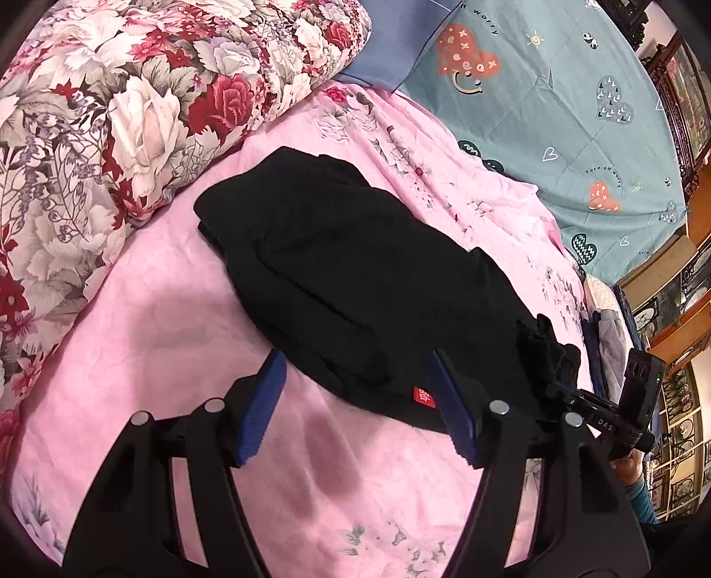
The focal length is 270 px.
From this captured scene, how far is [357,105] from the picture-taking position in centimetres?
40.4

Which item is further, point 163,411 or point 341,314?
point 341,314

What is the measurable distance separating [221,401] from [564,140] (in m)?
0.827

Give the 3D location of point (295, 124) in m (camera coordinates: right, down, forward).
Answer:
(-0.076, -0.203, 0.300)

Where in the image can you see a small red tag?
(422,395)

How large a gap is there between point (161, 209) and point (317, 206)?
119 mm

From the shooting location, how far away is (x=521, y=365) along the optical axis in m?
0.281

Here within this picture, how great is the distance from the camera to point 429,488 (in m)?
0.147

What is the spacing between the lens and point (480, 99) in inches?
19.08

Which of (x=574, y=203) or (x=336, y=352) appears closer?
(x=336, y=352)

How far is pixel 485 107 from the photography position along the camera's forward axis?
1.626 ft

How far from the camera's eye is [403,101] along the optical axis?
467 millimetres

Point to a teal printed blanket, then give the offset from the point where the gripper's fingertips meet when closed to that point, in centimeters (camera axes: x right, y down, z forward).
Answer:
(555, 111), offset (49.4, -45.9, 30.3)

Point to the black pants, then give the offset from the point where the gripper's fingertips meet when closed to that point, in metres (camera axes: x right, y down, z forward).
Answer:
[355, 276], offset (0.001, -0.040, 0.062)

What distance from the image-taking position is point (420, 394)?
6.62 inches

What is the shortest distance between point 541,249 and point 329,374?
648 millimetres

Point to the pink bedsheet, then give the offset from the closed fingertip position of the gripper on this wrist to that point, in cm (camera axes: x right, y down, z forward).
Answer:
(155, 334), offset (-11.1, -0.7, -1.0)

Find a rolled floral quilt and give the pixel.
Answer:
[111, 133]

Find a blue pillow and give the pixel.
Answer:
(391, 48)

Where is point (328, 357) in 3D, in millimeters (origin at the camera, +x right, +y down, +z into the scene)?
(-15, 42, 153)

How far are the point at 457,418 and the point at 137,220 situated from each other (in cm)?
20.0

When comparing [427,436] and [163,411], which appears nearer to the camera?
[163,411]

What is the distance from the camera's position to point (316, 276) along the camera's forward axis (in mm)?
171
